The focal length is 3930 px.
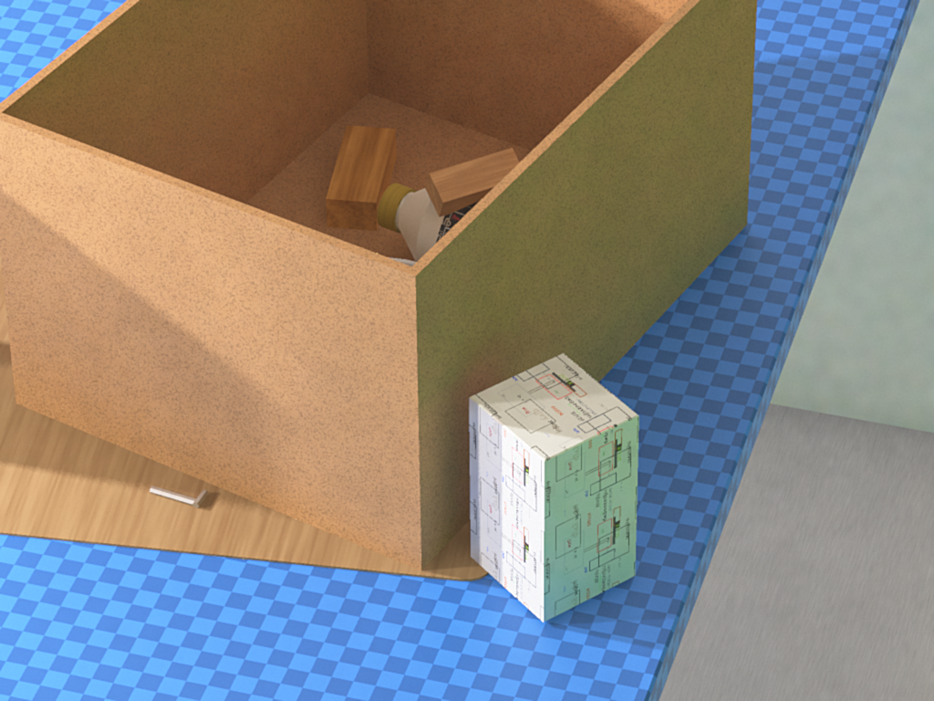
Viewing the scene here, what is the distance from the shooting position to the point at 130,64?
2.42 metres

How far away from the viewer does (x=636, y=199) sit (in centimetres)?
242.0

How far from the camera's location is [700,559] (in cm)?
233.8

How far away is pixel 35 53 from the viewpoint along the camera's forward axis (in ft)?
9.04

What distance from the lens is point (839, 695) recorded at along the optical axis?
3286 millimetres

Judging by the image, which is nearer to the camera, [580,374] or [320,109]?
[580,374]

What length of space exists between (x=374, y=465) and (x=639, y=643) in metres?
0.19

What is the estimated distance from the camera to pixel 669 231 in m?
2.48

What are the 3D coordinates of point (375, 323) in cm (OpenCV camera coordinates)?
(-5.2, -1.5, 223.0)

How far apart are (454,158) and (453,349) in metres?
0.40

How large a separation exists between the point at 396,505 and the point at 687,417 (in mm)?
227

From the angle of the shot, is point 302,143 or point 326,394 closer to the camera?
point 326,394

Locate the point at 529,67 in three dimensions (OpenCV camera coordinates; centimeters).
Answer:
(4.2, -18.8, 261.1)

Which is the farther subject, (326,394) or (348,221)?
(348,221)

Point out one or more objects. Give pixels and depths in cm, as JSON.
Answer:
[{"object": "hex key", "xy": [180, 496], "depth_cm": 237.5}, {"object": "box", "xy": [553, 486], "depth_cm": 223.0}]

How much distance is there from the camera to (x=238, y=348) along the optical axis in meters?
2.31

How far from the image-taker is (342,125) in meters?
2.68

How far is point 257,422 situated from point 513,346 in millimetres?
159
